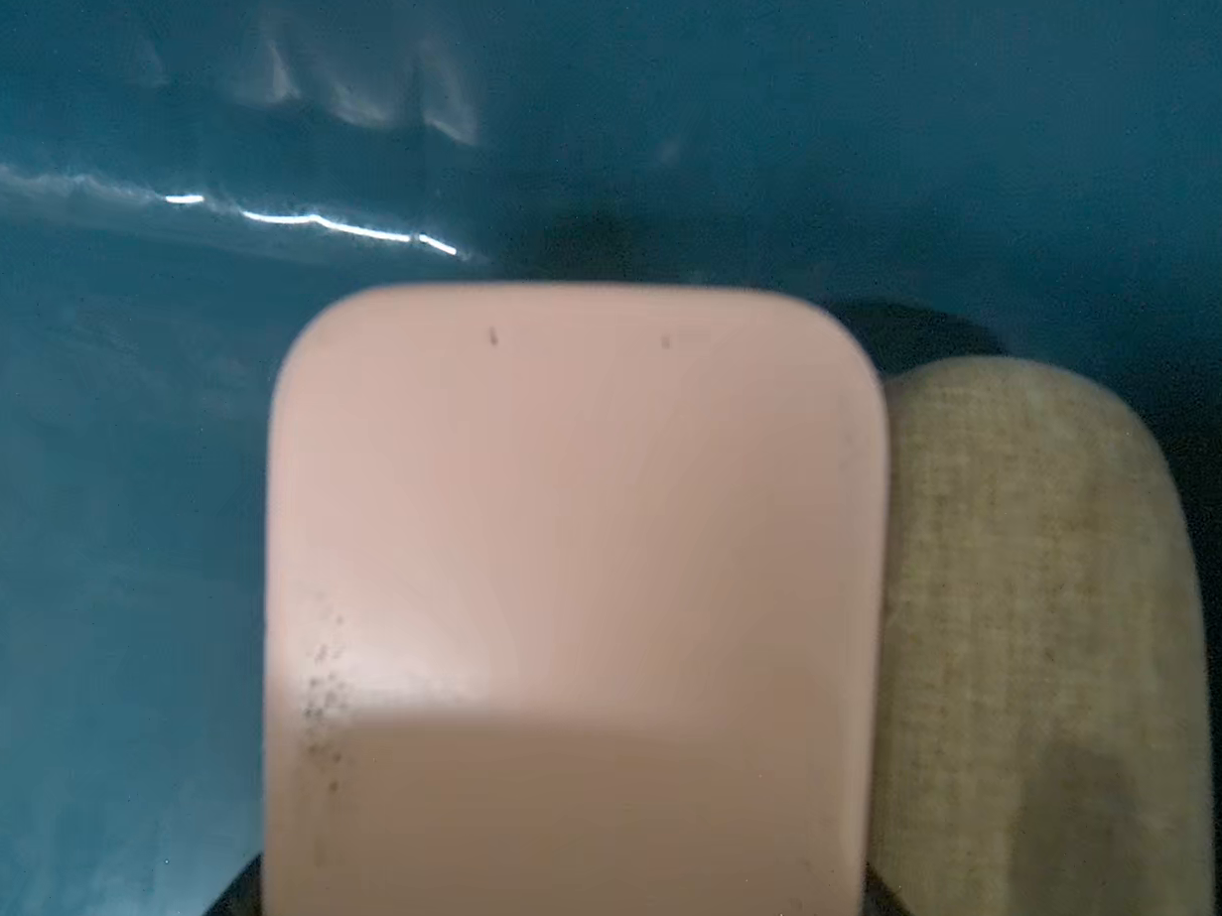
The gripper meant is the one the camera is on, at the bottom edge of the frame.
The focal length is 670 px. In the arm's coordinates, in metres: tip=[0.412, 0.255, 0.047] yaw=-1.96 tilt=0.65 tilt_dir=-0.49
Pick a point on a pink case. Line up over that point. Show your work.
Pink case: at (568, 583)
Spot straight below the gripper: (520, 888)
Error right in the image ~ 0.003 m
Error up in the image ~ 0.038 m
Image right, in the arm's axes = (cos(yaw), sin(yaw)) = (cos(-1.96), sin(-1.96)) = (-0.379, -0.925)
Image up, in the arm's axes = (-sin(yaw), cos(yaw)) = (0.925, -0.379)
Move = error right * image right + error up * image up = 0.003 * (-0.379, -0.925) + 0.038 * (0.925, -0.379) = (0.034, -0.017) m
New position = tip + move = (0.412, 0.255) + (0.034, -0.017) = (0.446, 0.238) m
Length of the move = sqrt(0.034**2 + (-0.017)**2) = 0.038 m
Lined up already (within 0.02 m)? 0.038 >= 0.02, so no
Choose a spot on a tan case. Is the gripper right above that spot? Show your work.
Tan case: at (1032, 635)
Spot straight below the gripper: (520, 888)
Error right in the image ~ 0.076 m
Error up in the image ~ 0.033 m
Image right, in the arm's axes = (cos(yaw), sin(yaw)) = (cos(-1.96), sin(-1.96)) = (-0.379, -0.925)
Image up, in the arm's axes = (-sin(yaw), cos(yaw)) = (0.925, -0.379)
Move = error right * image right + error up * image up = 0.076 * (-0.379, -0.925) + 0.033 * (0.925, -0.379) = (0.002, -0.083) m
New position = tip + move = (0.412, 0.255) + (0.002, -0.083) = (0.414, 0.172) m
Length of the move = sqrt(0.002**2 + (-0.083)**2) = 0.083 m
Lined up (within 0.02 m)? 0.083 >= 0.02, so no
